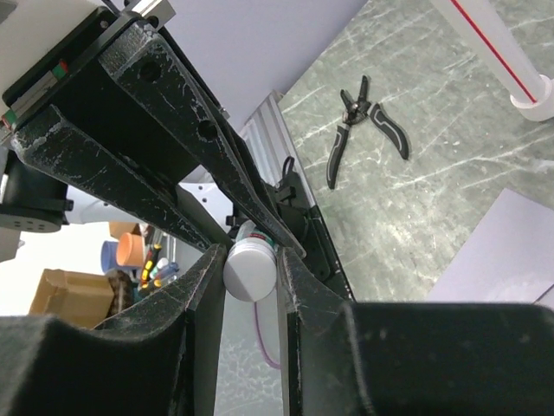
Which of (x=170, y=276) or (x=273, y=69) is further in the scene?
(x=170, y=276)

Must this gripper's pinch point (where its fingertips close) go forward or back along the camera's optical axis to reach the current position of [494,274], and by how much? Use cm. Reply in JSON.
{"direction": "forward", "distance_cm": 23.6}

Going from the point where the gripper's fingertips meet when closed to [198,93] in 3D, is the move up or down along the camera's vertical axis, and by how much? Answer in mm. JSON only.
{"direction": "up", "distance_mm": 63}

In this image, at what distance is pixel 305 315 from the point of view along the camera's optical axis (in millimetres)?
76

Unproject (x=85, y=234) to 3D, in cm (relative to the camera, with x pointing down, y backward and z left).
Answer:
(21.1, -295.9, 153.8)

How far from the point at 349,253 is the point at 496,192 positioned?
19.8 centimetres

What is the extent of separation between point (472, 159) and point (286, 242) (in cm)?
33.1

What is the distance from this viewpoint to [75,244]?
2.860m

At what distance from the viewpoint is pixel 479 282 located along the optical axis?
394 millimetres

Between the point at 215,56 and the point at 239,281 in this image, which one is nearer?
the point at 239,281

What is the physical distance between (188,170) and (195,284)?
0.079 meters

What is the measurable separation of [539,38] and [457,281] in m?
0.275

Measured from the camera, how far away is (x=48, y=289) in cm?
137.5

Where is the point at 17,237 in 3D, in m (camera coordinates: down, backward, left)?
(0.072, -0.886, 0.628)

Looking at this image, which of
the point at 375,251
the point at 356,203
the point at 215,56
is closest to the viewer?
the point at 375,251

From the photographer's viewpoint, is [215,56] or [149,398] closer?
[149,398]

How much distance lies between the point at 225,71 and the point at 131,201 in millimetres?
579

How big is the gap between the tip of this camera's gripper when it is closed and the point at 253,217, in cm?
3.1

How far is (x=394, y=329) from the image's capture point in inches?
1.29

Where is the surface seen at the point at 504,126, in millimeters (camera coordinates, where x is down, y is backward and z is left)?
(-89, -411, -247)

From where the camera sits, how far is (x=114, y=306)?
1479mm

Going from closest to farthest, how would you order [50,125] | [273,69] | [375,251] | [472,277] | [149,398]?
[149,398] → [50,125] → [472,277] → [375,251] → [273,69]

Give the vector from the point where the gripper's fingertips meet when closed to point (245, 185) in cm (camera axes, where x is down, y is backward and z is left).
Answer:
(-2.8, -2.0, 0.5)

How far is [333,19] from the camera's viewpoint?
0.645 metres

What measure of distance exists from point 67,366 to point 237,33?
666mm

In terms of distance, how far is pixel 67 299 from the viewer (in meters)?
1.384

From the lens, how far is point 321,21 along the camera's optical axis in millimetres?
645
